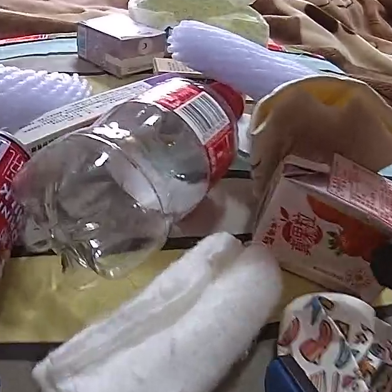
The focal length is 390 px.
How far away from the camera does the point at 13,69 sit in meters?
0.169

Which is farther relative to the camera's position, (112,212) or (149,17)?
(149,17)

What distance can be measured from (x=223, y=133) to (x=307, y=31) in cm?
61.8

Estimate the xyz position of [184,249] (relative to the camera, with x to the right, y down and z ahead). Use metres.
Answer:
(-0.005, 0.025, 0.180)

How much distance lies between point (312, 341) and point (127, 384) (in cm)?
6.7

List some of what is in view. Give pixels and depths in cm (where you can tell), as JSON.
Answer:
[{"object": "small box", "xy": [119, 41], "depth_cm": 29.4}, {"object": "strawberry drink carton", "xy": [326, 223], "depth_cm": 15.4}, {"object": "clear plastic bottle", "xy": [126, 179]}, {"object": "patterned crushed cup", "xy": [344, 353], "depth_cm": 11.7}, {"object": "white folded cloth", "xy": [163, 348], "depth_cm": 11.6}]

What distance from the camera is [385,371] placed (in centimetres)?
12.3

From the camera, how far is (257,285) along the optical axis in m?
0.144

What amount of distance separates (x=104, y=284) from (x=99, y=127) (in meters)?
0.065

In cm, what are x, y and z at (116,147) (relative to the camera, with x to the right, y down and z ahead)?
(-2.9, -1.8, 13.8)

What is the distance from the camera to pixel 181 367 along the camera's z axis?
114 mm

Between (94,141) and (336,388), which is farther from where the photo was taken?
(94,141)

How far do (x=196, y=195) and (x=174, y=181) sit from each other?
17 mm

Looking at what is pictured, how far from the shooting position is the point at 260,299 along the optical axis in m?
0.142

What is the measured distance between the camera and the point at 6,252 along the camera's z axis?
132mm

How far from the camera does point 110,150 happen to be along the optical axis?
13.6 cm

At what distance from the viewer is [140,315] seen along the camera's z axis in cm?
12.4

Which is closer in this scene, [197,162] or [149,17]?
[197,162]
